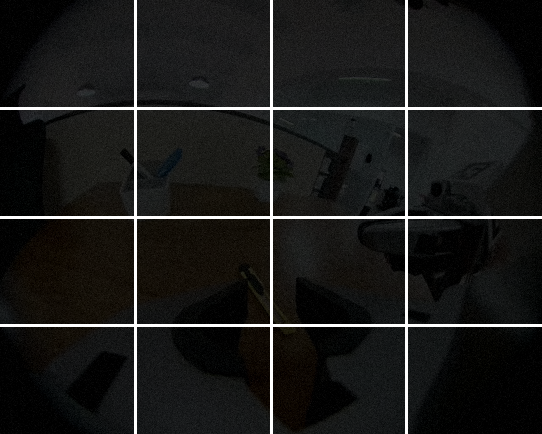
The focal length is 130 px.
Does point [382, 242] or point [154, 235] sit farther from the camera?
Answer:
Point [154, 235].
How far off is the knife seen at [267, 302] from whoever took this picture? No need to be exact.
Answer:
~5 inches.
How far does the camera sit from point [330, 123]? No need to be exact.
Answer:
~116 inches.
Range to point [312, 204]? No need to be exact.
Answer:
~18 inches.
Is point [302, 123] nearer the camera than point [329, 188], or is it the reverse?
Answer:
Point [329, 188].
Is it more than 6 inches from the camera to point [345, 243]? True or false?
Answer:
True.
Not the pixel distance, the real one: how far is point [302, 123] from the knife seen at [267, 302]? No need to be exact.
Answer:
~180 inches.
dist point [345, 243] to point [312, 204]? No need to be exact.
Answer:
~8 inches.
